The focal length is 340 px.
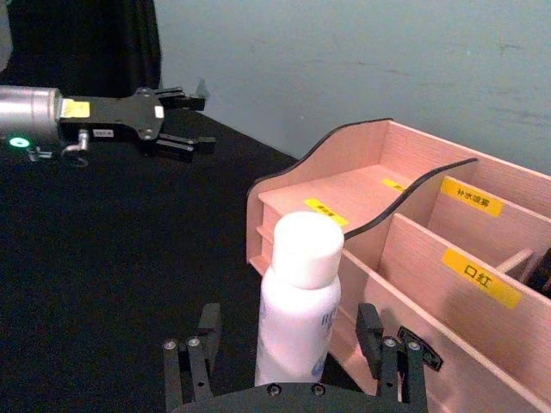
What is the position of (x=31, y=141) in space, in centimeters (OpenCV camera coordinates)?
(-23.1, -6.2, 32.0)

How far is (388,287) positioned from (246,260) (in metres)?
0.178

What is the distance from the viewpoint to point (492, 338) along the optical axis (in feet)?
0.725

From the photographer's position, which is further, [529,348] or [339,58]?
[339,58]

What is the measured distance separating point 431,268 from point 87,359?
0.884 ft

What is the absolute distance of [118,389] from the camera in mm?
240

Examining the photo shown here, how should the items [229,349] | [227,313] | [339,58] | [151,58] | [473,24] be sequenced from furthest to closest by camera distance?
[151,58], [339,58], [473,24], [227,313], [229,349]

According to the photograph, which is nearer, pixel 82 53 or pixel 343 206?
pixel 343 206

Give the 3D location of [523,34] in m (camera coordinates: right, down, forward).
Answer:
(0.244, -0.167, 0.327)

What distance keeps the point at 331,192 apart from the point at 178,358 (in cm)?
24.0

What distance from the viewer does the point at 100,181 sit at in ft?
1.641

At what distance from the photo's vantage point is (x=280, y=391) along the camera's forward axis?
103mm

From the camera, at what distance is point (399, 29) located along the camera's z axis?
417mm

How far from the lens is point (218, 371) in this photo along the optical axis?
0.843 ft

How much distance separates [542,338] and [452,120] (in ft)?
0.917

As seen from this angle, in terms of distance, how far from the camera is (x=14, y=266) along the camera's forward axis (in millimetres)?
337

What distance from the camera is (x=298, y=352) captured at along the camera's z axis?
184mm

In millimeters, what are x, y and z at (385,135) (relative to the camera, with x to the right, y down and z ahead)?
(129, -82, 391)

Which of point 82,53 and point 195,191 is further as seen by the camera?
point 82,53

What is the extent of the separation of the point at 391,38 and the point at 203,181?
32.6cm

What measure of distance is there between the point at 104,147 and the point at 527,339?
0.642 meters

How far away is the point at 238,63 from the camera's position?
67.4 cm

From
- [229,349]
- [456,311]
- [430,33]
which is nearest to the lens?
[456,311]
